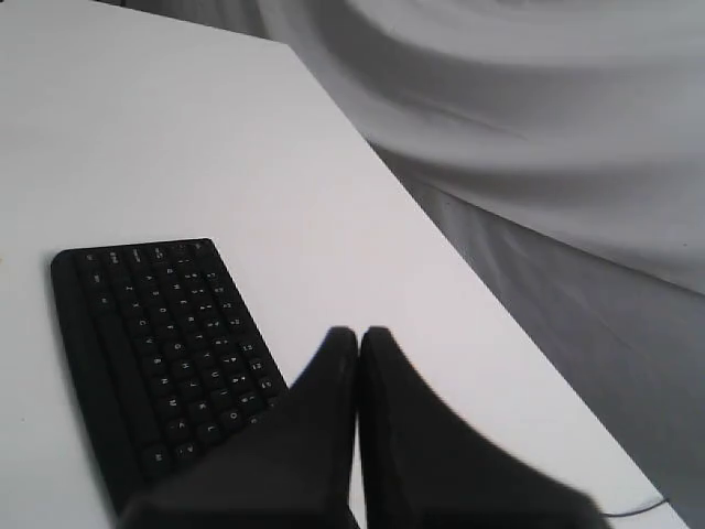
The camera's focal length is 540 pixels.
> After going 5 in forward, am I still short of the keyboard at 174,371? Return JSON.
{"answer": true}
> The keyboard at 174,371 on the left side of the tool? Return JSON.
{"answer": true}
